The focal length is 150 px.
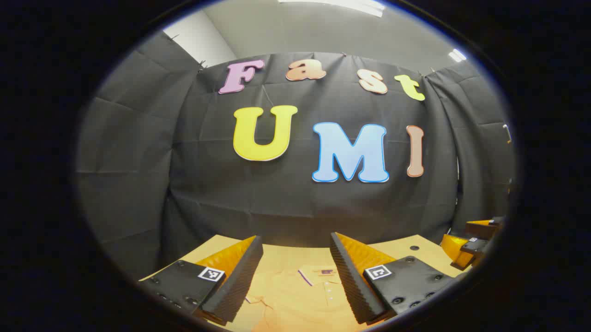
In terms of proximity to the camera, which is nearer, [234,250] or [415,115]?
[234,250]

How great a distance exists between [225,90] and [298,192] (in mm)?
1000

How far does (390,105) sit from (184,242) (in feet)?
5.921

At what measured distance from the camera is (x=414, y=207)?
0.638m

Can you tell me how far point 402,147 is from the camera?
2.282 feet

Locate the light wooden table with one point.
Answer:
(406,251)

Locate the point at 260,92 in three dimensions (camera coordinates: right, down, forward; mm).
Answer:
(-232, -574, 835)

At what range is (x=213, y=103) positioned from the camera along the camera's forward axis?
2.776 feet

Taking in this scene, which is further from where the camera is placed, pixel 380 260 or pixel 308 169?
pixel 308 169

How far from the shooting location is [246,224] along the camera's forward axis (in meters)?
0.699

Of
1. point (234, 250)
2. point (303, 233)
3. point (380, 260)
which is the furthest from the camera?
point (303, 233)

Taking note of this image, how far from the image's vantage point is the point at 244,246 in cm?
12.0

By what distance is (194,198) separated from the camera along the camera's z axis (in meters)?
0.745

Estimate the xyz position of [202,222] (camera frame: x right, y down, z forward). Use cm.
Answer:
(-56.7, 37.1, 72.5)

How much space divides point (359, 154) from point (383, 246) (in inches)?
22.72

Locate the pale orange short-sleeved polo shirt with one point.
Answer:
(300, 299)

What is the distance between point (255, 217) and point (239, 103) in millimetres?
799

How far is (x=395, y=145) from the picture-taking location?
696 mm

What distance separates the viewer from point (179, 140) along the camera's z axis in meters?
0.811
